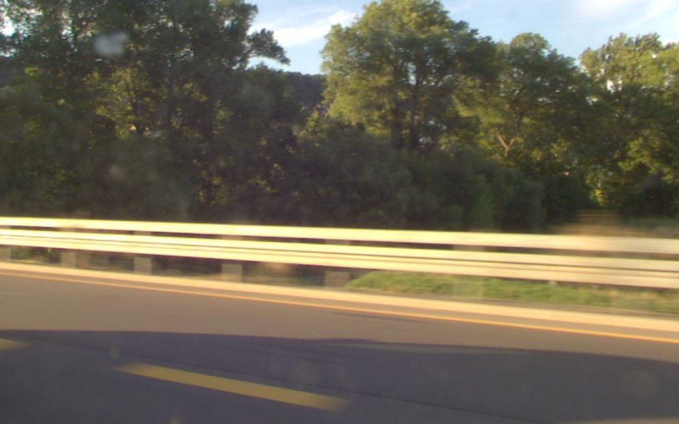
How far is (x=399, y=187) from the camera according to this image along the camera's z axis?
71.1 meters

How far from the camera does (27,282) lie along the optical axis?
10.9 metres

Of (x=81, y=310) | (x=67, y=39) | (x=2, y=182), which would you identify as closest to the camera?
(x=81, y=310)

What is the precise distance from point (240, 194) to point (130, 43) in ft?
70.7

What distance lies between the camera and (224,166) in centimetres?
6845

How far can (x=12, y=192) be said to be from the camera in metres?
53.1

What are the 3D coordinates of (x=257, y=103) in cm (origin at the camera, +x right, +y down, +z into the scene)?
(-848, -1061, 6800)

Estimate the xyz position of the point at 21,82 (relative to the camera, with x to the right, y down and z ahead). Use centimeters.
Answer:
(-3118, -1219, 6303)

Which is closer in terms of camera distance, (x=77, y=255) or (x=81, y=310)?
(x=81, y=310)

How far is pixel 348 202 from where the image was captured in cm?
6893

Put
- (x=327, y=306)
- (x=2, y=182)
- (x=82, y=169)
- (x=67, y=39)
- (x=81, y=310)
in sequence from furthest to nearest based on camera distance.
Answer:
1. (x=67, y=39)
2. (x=82, y=169)
3. (x=2, y=182)
4. (x=327, y=306)
5. (x=81, y=310)

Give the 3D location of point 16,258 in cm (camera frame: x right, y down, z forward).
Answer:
(-780, 108, 1564)

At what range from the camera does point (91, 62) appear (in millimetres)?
61808

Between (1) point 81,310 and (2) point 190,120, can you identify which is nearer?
(1) point 81,310

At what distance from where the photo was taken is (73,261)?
13.2 meters

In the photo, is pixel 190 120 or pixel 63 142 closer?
pixel 63 142

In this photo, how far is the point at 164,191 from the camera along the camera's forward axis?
57927 millimetres

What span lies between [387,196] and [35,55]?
36.4m

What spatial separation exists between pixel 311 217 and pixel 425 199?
13222 millimetres

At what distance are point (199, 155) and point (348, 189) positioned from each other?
15879mm

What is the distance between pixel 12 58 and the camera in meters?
62.1

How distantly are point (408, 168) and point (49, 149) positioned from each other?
40436mm

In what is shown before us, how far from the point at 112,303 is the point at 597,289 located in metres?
6.20
